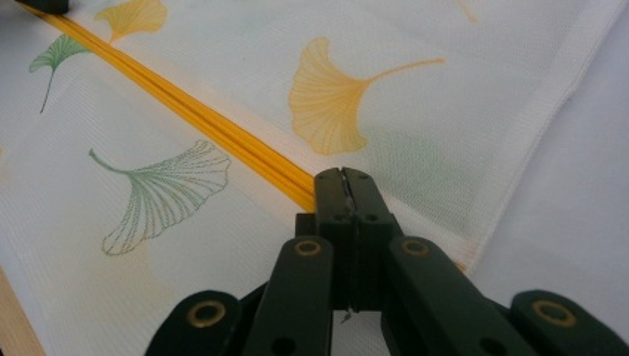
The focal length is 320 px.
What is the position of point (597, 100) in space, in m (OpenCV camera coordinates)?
(0.101, -0.028, 0.114)

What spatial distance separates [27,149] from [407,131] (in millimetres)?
200

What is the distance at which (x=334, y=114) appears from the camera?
0.390ft

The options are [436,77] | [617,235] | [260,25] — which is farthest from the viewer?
[260,25]

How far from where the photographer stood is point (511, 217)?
0.109 m

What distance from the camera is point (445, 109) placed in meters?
0.107

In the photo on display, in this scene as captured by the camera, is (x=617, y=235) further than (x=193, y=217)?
No

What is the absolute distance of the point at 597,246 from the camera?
100 mm

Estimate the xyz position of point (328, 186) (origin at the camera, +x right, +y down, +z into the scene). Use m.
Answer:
(0.004, 0.002, 0.092)

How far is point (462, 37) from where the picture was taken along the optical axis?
0.450ft

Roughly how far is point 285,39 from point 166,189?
89 mm

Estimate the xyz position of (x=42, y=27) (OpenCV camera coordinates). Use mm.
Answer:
(-184, -102, 218)

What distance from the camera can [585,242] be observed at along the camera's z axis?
3.97 inches

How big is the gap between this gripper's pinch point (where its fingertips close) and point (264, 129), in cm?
5.0

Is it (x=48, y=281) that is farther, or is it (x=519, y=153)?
(x=48, y=281)

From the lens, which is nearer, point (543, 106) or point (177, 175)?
point (543, 106)

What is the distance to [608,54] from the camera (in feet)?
0.386

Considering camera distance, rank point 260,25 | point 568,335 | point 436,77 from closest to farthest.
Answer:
point 568,335 → point 436,77 → point 260,25

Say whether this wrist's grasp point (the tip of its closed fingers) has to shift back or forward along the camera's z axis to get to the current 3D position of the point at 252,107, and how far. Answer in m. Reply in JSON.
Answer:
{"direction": "forward", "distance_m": 0.033}

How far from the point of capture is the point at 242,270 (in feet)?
0.339

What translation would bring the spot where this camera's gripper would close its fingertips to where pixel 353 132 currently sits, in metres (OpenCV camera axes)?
(0.005, -0.022, 0.001)

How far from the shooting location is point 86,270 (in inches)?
5.06

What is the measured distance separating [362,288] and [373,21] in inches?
5.01

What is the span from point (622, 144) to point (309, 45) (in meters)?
0.125

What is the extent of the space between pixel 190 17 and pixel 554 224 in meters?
0.199

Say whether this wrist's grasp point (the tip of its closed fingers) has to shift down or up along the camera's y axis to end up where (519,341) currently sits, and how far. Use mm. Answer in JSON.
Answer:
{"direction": "down", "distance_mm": 17}

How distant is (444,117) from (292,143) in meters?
0.053
